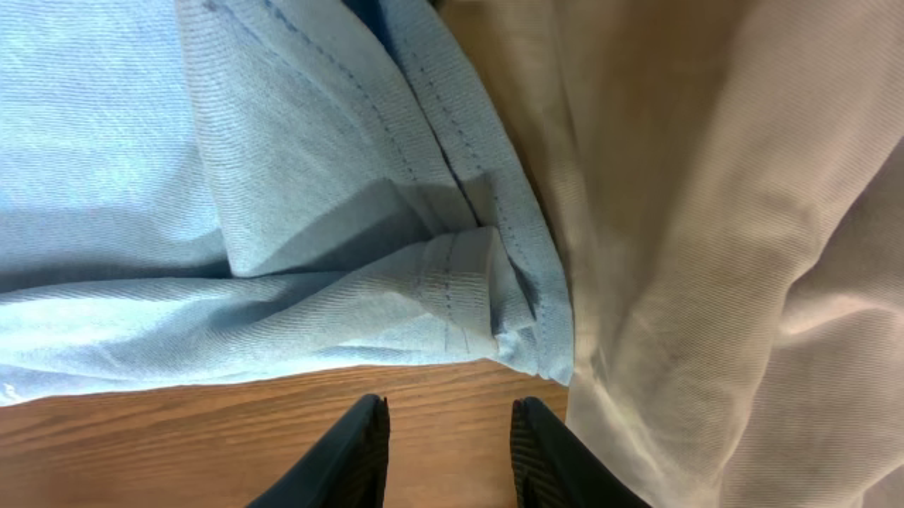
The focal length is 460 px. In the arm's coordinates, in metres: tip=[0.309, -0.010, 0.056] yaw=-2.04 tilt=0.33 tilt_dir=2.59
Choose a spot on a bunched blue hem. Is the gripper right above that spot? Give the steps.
Bunched blue hem: pixel (466, 282)
Going straight down, the gripper lands at: (451, 323)
Error right in the image ~ 0.004 m
Error up in the image ~ 0.013 m
Image right, in the arm's axes = (cos(yaw), sin(yaw)) = (cos(-2.04), sin(-2.04)) = (-0.452, -0.892)
Image up, in the arm's axes = (-sin(yaw), cos(yaw)) = (0.892, -0.452)
Move = error right * image right + error up * image up = 0.004 * (-0.452, -0.892) + 0.013 * (0.892, -0.452) = (0.010, -0.009) m
New position = tip + move = (0.309, -0.010) + (0.010, -0.009) = (0.319, -0.019) m
Length of the move = sqrt(0.010**2 + (-0.009)**2) = 0.013 m
Lined up (within 0.02 m)? 0.013 < 0.02, so yes
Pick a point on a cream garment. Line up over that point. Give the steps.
Cream garment: pixel (706, 212)
Going straight down, the gripper lands at: (451, 323)
Error right in the image ~ 0.044 m
Error up in the image ~ 0.042 m
Image right, in the arm's axes = (cos(yaw), sin(yaw)) = (cos(-2.04), sin(-2.04)) = (-0.452, -0.892)
Image up, in the arm's axes = (-sin(yaw), cos(yaw)) = (0.892, -0.452)
Move = error right * image right + error up * image up = 0.044 * (-0.452, -0.892) + 0.042 * (0.892, -0.452) = (0.018, -0.058) m
New position = tip + move = (0.309, -0.010) + (0.018, -0.058) = (0.327, -0.068) m
Length of the move = sqrt(0.018**2 + (-0.058)**2) = 0.061 m
Lined up before moving (within 0.02 m)? 0.061 >= 0.02, so no
